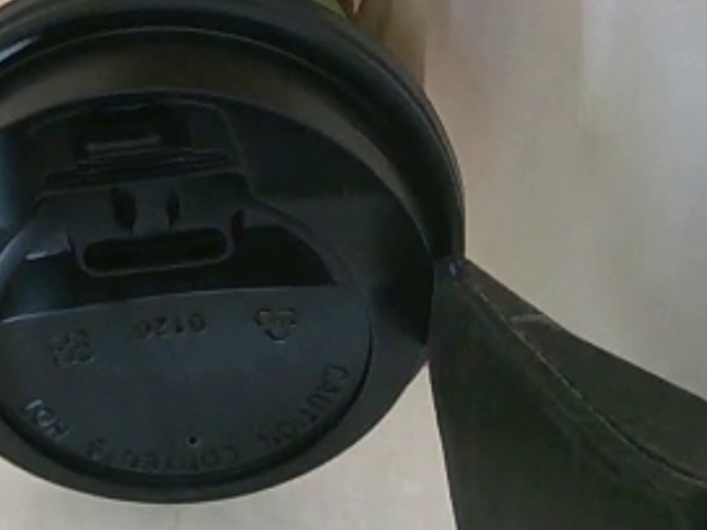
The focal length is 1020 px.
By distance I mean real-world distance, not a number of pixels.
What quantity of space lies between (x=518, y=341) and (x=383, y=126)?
42 mm

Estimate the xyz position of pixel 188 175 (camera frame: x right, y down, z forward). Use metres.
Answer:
(-0.021, -0.011, 0.129)

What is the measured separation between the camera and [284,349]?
0.466 feet

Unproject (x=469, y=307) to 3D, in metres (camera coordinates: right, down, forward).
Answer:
(0.013, 0.005, 0.124)

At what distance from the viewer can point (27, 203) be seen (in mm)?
127

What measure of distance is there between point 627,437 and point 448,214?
0.210 feet

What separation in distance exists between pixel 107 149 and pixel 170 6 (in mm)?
20

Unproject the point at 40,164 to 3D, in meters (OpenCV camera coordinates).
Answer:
(-0.040, -0.013, 0.125)

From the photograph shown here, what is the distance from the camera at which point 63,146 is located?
0.124m

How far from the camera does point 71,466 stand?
0.497 ft

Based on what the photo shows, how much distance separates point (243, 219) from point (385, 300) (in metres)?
0.023

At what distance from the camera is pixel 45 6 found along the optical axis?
0.128 m

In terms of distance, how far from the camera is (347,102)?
0.442ft

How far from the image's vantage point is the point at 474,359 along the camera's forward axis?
0.404ft

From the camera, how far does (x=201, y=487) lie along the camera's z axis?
0.157 metres

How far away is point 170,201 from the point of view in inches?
5.12
